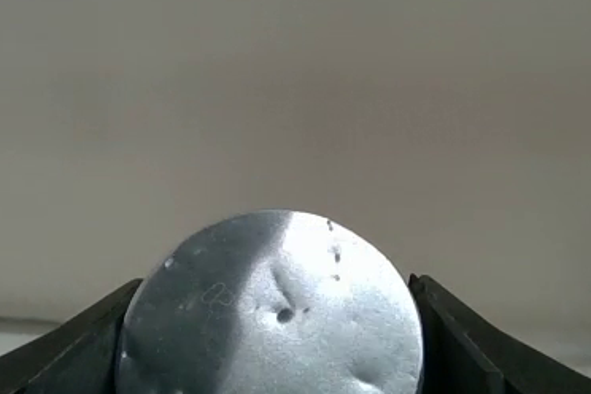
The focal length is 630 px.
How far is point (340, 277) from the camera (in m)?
0.118
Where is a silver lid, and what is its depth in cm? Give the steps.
Pixel: (267, 378)
Opposite edges: (116, 371), (421, 371)
Size in the image = 421 - 116 = 305 px
True size ≈ 5.3 cm
Distance = focal length * true size / size in the image = 630 * 5.3 / 305 = 10.9 cm
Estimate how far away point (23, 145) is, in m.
0.523
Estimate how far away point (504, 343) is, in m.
0.101
